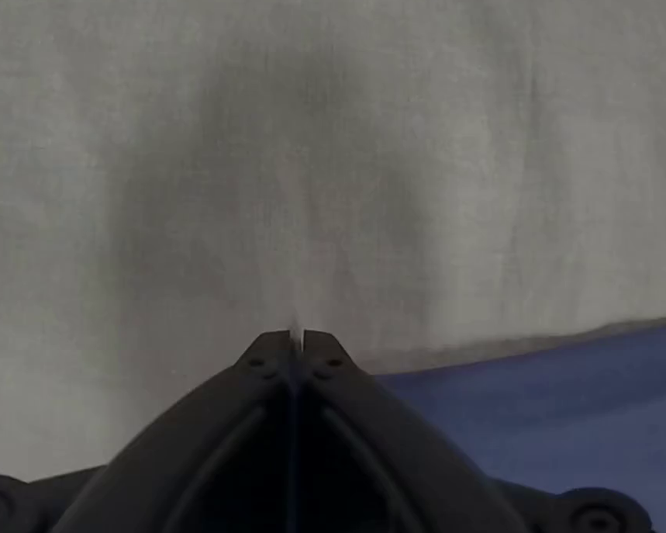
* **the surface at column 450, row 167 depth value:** 14 cm
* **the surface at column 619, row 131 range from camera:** 15 cm
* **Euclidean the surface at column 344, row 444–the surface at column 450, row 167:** 10 cm
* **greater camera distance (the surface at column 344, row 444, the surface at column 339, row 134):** the surface at column 339, row 134
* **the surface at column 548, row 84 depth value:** 15 cm
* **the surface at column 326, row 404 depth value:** 9 cm
